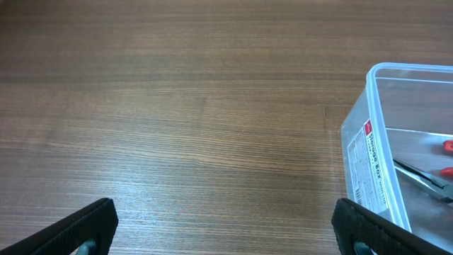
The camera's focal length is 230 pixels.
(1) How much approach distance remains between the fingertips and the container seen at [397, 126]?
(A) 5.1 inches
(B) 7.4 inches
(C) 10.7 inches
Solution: (B) 7.4 inches
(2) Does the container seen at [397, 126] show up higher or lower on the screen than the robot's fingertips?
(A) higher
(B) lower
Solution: (A) higher
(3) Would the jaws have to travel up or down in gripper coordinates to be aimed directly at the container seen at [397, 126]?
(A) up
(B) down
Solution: (B) down
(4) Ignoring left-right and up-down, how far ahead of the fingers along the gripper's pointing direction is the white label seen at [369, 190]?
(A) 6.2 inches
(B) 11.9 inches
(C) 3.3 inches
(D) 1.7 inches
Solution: (C) 3.3 inches
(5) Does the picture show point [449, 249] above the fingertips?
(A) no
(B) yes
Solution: (A) no
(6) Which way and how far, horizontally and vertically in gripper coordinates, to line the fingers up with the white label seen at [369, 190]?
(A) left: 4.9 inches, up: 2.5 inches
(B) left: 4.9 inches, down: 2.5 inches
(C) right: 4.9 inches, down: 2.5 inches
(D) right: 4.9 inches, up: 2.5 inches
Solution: (C) right: 4.9 inches, down: 2.5 inches
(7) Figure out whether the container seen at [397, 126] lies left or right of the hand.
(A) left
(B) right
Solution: (B) right
